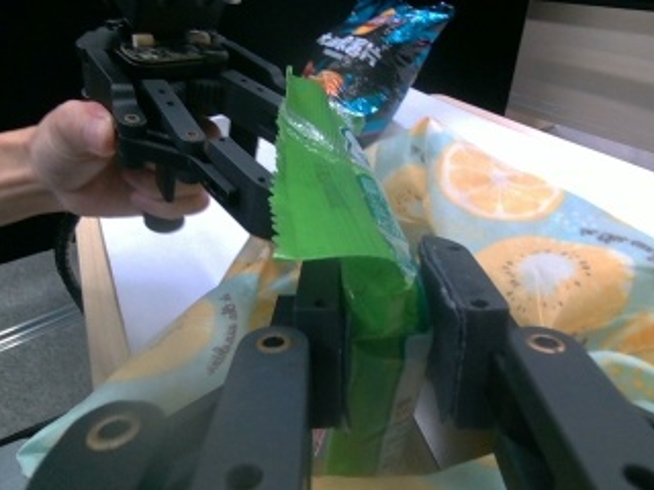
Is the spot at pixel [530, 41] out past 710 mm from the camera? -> Yes.
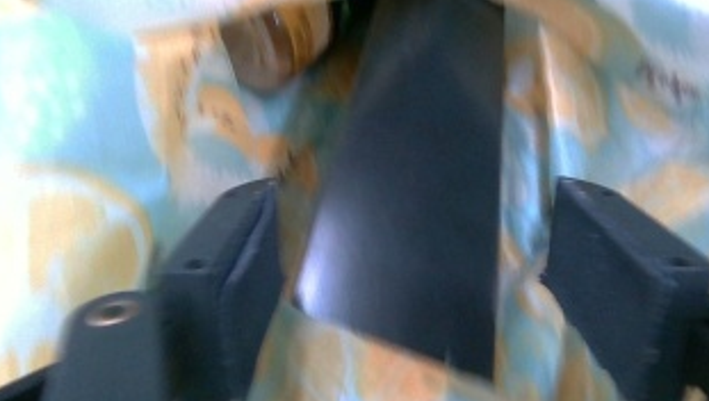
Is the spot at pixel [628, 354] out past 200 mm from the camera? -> No.
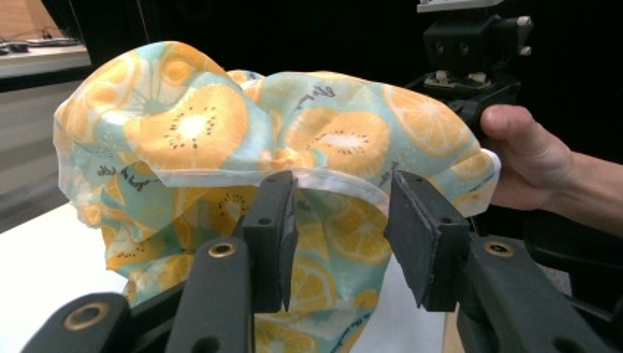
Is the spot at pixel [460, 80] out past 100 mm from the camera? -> Yes.
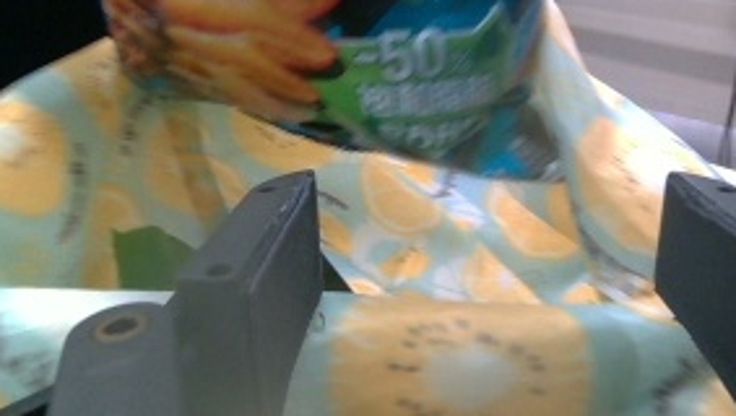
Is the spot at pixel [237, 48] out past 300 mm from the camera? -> No.
